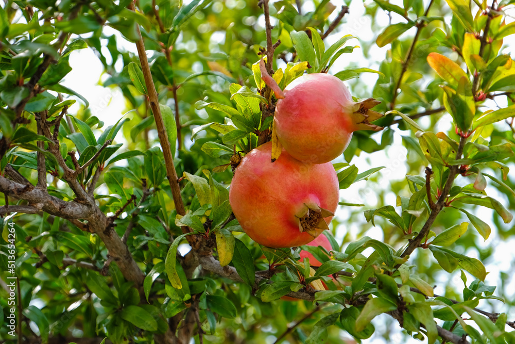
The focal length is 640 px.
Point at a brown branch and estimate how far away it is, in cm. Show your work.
Location: (437, 206)
Edges: (397, 267), (466, 137)
Size in pixels = sqrt((466 - 397)**2 + (267 - 137)**2) = 147 px
Actual size ~ 12.9 cm
Depth = focal length * actual size / size in pixels = 640 * 12.9 / 147 = 56.2 cm
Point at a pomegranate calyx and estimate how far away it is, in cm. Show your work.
Location: (313, 219)
Edges: (298, 229), (329, 210)
Size in pixels = sqrt((329 - 298)**2 + (229 - 210)**2) = 36 px
Actual size ~ 3.0 cm
Depth = focal length * actual size / size in pixels = 640 * 3.0 / 36 = 53.3 cm
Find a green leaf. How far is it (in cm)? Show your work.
Location: (173, 261)
Edges: (172, 286), (177, 236)
Size in pixels = sqrt((177 - 172)**2 + (286 - 236)**2) = 50 px
Actual size ~ 4.4 cm
Depth = focal length * actual size / size in pixels = 640 * 4.4 / 50 = 56.3 cm
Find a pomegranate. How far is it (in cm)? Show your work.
Location: (319, 116)
Edges: (275, 107), (381, 129)
Size in pixels = sqrt((381 - 275)**2 + (129 - 107)**2) = 108 px
Actual size ~ 8.7 cm
Depth = focal length * actual size / size in pixels = 640 * 8.7 / 108 = 51.6 cm
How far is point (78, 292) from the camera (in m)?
0.79
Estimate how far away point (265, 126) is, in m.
0.57
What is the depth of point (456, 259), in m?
0.59
